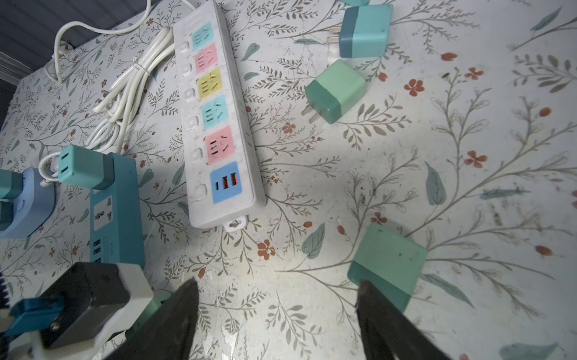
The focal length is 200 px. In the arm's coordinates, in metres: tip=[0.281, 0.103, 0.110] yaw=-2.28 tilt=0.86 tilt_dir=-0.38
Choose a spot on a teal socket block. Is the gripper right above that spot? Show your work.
Teal socket block: pixel (115, 205)
Spot straight below the gripper: (314, 270)
Offset right in the picture ≈ -0.242 m
Offset up in the picture ≈ 0.067 m
Picture right, in the arm's axes = (cos(yaw), sin(yaw)) = (cos(-2.28), sin(-2.28)) = (-0.651, -0.759)
Picture up, in the arm's axes = (-sin(yaw), cos(yaw)) = (0.759, -0.651)
Move = offset right × picture right + offset up × picture up = -0.242 × (-0.651, -0.759) + 0.067 × (0.759, -0.651) = (0.208, 0.140) m
Target = tip + move = (0.281, 0.103) + (0.208, 0.140) = (0.489, 0.243) m
Distance to move = √(0.208² + 0.140²) = 0.251 m
Lined up (within 0.02 m)? 0.251 ≥ 0.02, so no
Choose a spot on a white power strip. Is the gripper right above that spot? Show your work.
White power strip: pixel (215, 118)
Spot straight below the gripper: (314, 270)
Offset right in the picture ≈ -0.100 m
Offset up in the picture ≈ 0.152 m
Picture right, in the arm's axes = (cos(yaw), sin(yaw)) = (cos(-2.28), sin(-2.28)) = (-0.651, -0.759)
Picture up, in the arm's axes = (-sin(yaw), cos(yaw)) = (0.759, -0.651)
Move = offset right × picture right + offset up × picture up = -0.100 × (-0.651, -0.759) + 0.152 × (0.759, -0.651) = (0.180, -0.023) m
Target = tip + move = (0.281, 0.103) + (0.180, -0.023) = (0.461, 0.080) m
Distance to move = √(0.180² + (-0.023)²) = 0.181 m
Lined up (within 0.02 m)? 0.181 ≥ 0.02, so no
